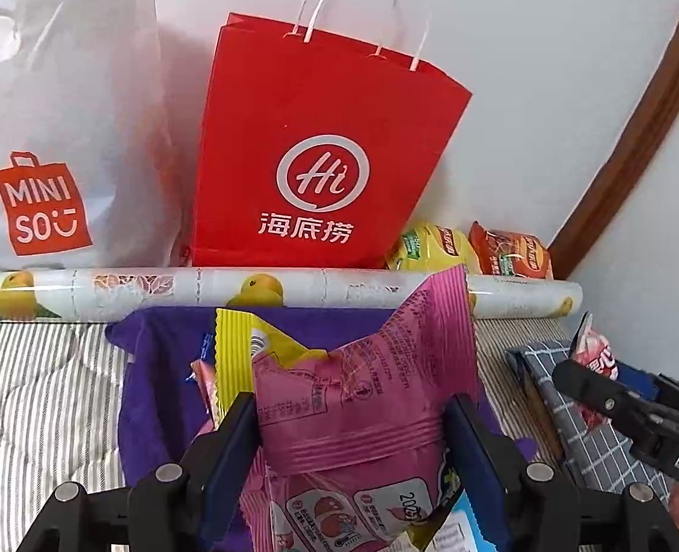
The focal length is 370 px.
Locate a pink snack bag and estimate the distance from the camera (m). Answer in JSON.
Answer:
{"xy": [360, 428], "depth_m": 0.105}

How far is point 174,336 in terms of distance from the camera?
31.3 cm

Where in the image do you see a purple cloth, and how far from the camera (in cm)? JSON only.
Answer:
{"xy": [156, 399], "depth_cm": 25.1}

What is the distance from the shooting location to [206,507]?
64 millimetres

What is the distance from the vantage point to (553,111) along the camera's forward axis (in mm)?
464

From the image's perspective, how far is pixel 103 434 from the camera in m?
0.242

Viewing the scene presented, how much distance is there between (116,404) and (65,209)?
0.173 metres

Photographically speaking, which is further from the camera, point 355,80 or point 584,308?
point 584,308

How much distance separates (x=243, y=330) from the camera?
0.127m

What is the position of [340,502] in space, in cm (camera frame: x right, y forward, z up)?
(0.0, 10.1, -7.1)

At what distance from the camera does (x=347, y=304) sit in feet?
1.247

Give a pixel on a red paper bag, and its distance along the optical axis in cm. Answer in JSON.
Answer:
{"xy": [323, 146], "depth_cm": 30.5}

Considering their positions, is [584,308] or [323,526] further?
[584,308]

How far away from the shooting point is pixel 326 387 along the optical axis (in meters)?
0.111

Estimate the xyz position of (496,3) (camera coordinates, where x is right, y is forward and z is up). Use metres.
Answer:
(0.185, 0.331, 0.338)

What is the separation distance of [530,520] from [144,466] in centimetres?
24.6

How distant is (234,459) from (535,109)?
0.575 metres

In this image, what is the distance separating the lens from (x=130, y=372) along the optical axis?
25.3 cm

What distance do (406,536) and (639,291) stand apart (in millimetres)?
636

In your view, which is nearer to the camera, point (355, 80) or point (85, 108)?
point (85, 108)

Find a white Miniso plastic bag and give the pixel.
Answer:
(52, 127)
